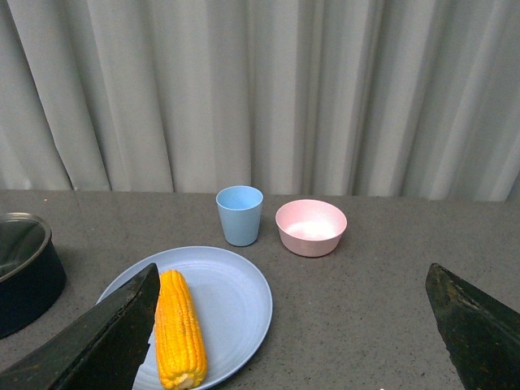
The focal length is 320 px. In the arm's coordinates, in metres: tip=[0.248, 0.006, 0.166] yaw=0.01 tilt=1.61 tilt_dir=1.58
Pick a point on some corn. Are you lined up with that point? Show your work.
Corn: pixel (178, 330)
Going straight down, the gripper lands: below the picture
Offset right in the picture ≈ -0.103 m
Offset up in the picture ≈ 0.166 m
Picture right, in the arm's axes = (cos(yaw), sin(yaw)) = (cos(0.01), sin(0.01)) = (1.000, 0.010)
Picture up, in the arm's axes = (-sin(yaw), cos(yaw)) = (-0.010, 1.000)
Move = offset right * picture right + offset up * picture up = -0.103 * (1.000, 0.010) + 0.166 * (-0.010, 1.000) = (-0.105, 0.165) m
Goal = tip + move = (0.248, 0.006) + (-0.105, 0.165) = (0.143, 0.171) m
Length of the move = sqrt((-0.105)^2 + 0.165^2) = 0.196 m
Lined up (within 0.02 m)? 0.196 >= 0.02, so no
